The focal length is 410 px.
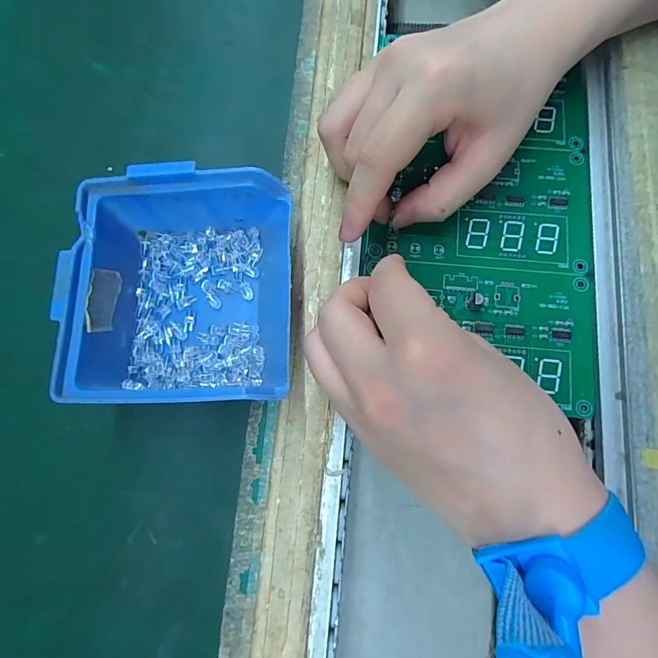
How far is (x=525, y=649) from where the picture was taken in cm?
10.6

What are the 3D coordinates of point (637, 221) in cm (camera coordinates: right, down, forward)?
(16.5, -5.8, 22.1)

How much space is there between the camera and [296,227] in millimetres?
226

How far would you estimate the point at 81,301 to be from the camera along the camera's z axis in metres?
0.178

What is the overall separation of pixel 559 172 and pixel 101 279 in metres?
0.254

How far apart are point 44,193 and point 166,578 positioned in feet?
0.718

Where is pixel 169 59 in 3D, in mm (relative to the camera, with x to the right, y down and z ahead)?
(-99, -167, 257)

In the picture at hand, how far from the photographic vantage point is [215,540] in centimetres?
19.1

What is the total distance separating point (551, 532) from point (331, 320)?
0.343ft

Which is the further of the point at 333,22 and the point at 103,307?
the point at 333,22

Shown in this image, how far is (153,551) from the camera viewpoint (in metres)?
0.194

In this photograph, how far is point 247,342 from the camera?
20.8 centimetres

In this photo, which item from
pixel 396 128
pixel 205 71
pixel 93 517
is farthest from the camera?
pixel 205 71

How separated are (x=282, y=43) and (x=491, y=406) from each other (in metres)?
0.249

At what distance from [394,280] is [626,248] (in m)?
0.149

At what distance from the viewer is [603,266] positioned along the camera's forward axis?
0.222 metres

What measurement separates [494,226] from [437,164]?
51 millimetres

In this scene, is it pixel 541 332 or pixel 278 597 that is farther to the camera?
pixel 541 332

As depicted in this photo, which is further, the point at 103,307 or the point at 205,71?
the point at 205,71

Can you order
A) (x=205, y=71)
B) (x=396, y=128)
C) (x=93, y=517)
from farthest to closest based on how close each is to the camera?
1. (x=205, y=71)
2. (x=93, y=517)
3. (x=396, y=128)

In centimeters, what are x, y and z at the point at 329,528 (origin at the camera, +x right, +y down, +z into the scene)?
(0.0, 9.6, 19.8)

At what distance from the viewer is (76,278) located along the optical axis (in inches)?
7.02

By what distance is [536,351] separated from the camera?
21.9 centimetres
